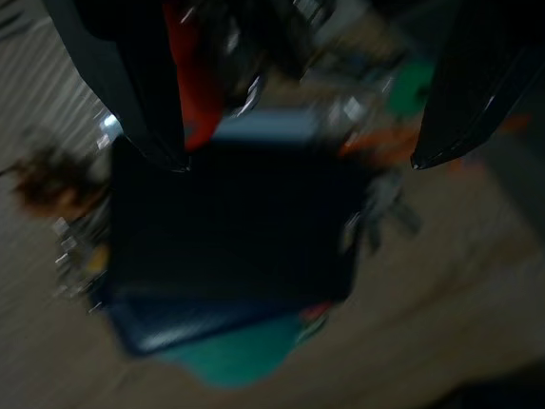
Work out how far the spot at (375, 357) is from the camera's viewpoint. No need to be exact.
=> 347 mm
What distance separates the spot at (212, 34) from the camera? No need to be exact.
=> 140 mm
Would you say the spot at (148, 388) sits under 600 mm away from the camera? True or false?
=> true
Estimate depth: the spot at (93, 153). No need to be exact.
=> 180 mm
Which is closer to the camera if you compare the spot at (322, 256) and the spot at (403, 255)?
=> the spot at (322, 256)
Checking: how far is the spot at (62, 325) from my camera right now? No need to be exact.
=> 285 mm
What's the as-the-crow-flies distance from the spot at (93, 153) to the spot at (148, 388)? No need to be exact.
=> 289 mm
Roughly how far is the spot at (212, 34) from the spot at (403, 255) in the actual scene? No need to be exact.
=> 178 mm
